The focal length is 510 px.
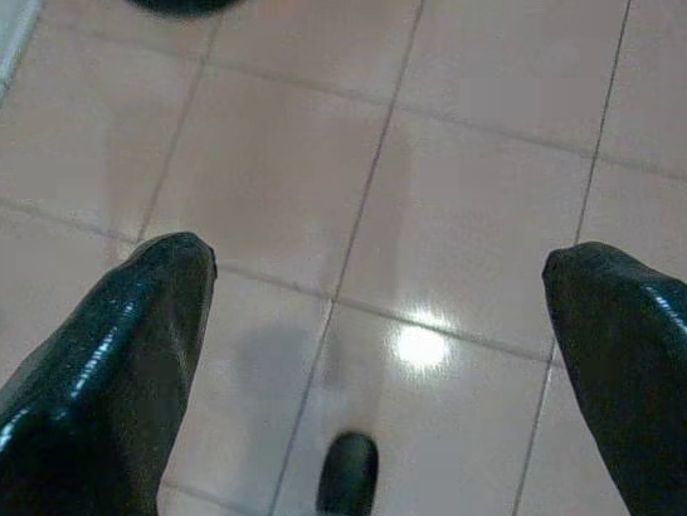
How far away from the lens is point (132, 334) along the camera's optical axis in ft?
0.214

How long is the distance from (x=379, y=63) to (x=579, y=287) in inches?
29.10

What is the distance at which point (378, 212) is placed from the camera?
2.344 ft

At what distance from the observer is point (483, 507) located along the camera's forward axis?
62.6 cm

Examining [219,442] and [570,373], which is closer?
[570,373]

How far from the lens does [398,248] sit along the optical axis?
703mm

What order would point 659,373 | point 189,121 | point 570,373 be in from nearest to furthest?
point 659,373, point 570,373, point 189,121

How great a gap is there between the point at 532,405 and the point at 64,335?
26.34 inches

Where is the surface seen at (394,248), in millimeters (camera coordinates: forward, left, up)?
(703, -70, 13)

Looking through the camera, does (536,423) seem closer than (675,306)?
No

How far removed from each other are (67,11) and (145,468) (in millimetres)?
944

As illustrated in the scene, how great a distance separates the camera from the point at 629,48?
29.84 inches

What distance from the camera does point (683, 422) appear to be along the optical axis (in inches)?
2.52

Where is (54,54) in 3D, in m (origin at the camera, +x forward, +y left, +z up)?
(0.793, 0.452, 0.318)

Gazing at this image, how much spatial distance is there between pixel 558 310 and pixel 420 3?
801 mm

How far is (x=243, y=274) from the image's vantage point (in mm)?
704

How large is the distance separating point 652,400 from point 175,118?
2.590ft

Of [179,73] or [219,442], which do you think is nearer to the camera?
[219,442]

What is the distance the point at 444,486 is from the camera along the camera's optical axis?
0.634 m

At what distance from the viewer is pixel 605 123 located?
28.79 inches

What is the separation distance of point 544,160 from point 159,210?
551 mm

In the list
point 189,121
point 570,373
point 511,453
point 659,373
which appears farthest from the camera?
point 189,121

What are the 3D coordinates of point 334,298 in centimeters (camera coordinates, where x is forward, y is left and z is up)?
(69.4, 1.3, -5.5)
